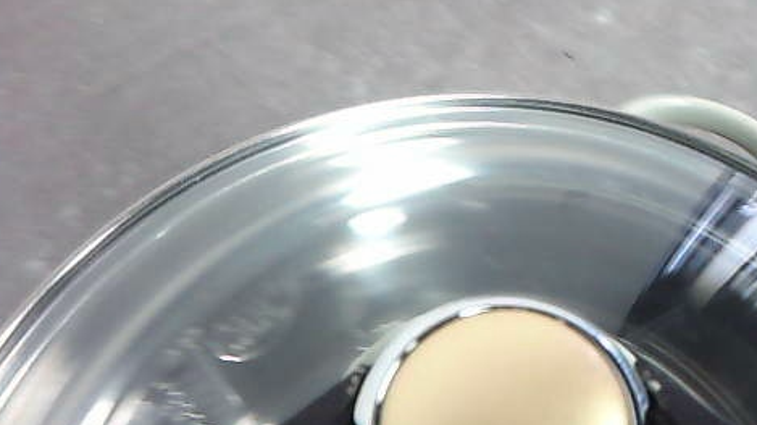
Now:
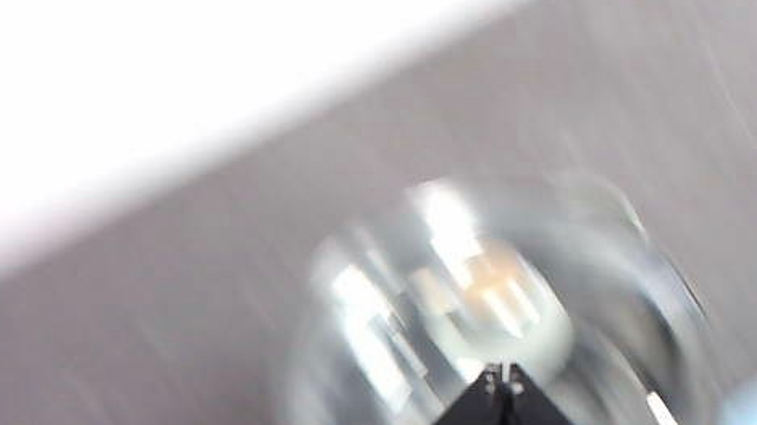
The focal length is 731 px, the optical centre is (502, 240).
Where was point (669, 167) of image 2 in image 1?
[754, 34]
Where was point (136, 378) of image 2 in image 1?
out of view
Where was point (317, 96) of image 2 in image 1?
out of view
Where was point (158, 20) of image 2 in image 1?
out of view
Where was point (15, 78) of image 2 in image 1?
out of view
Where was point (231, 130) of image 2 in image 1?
out of view
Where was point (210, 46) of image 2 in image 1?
out of view
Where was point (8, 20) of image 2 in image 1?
out of view
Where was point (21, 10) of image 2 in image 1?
out of view
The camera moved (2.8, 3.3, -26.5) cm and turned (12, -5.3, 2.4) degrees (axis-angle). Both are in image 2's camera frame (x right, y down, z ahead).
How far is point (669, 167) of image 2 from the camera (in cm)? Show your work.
Match in image 1: (754, 34)
Lens distortion: small
Corrected for the turn = (754, 34) rotated by (-12, 5.3, -2.4) degrees = (815, 176)
Disparity in x = 815 - 669 = 146 px
Pixels from centre = 815 - 502 = 313 px
Depth = (focal length * move right - pixels from centre * move ahead) / disparity = (731 * 2.8 - 313 * (-26.5)) / 146 = (2046.8 - (-8294.5)) / 146 = 10341.3 / 146 = 70.8 cm
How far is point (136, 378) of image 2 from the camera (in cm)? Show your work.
Match in image 1: out of view, so can't triangulate
Depth by eye ≈ 59.0 cm
